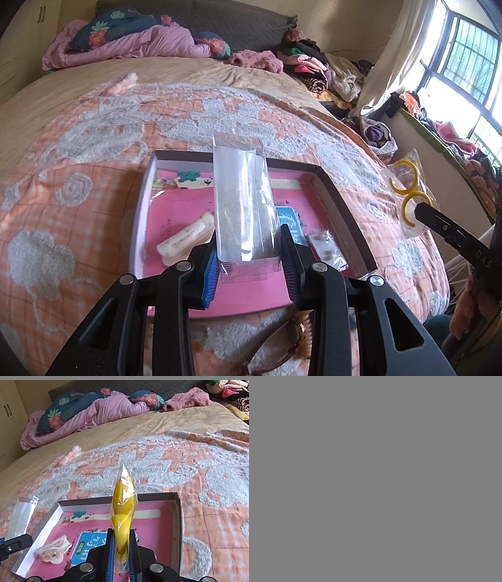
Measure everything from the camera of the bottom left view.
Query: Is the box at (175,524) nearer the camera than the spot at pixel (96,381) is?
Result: yes
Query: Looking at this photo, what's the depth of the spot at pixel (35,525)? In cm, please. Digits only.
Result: 42.0
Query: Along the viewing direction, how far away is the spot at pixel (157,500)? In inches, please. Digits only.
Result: 13.8
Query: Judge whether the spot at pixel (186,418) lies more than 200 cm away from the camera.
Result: no
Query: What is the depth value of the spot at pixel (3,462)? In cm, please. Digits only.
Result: 207.7
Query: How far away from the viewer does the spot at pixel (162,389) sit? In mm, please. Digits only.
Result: 1707
